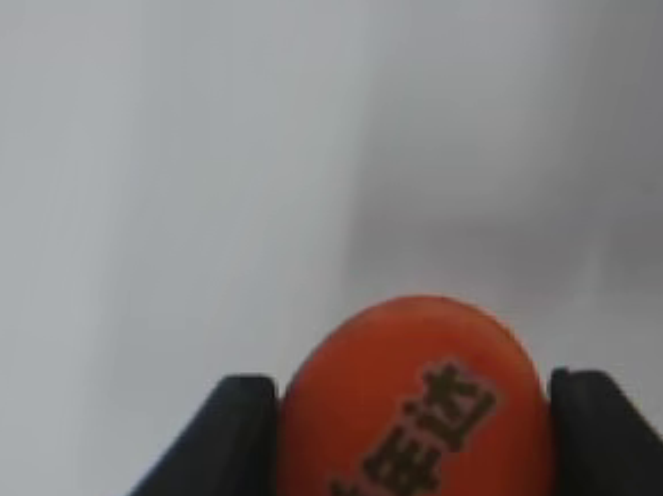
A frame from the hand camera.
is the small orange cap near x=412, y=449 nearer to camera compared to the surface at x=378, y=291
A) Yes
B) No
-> A
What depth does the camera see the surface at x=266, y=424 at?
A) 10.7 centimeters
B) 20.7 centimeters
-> A
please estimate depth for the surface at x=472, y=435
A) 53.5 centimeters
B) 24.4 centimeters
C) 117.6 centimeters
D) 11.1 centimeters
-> D
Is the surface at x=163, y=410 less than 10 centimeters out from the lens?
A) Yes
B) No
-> B
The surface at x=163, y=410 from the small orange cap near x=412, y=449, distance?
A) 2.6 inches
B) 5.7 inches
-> A
